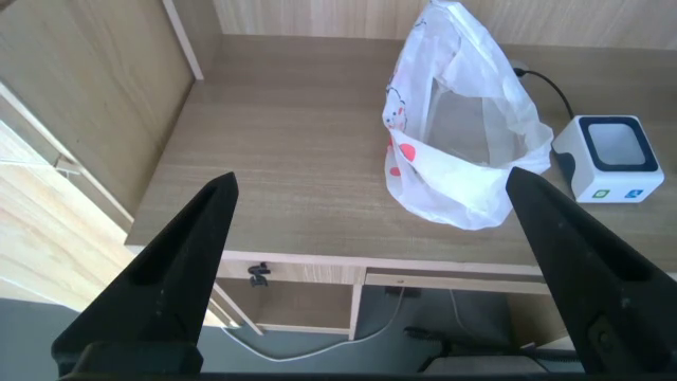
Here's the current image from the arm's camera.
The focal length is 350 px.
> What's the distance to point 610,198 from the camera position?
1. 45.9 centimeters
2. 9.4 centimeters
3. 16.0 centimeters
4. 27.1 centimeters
1. 45.9 centimeters
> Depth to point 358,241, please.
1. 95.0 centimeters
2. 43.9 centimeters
2. 43.9 centimeters
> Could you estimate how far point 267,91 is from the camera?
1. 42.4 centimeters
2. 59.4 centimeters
2. 59.4 centimeters
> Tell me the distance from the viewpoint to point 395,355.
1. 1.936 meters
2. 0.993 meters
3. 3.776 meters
2. 0.993 meters
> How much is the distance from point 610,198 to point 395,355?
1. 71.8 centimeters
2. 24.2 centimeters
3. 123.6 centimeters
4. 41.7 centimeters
1. 71.8 centimeters
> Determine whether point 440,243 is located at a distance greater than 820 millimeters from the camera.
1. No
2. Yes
1. No
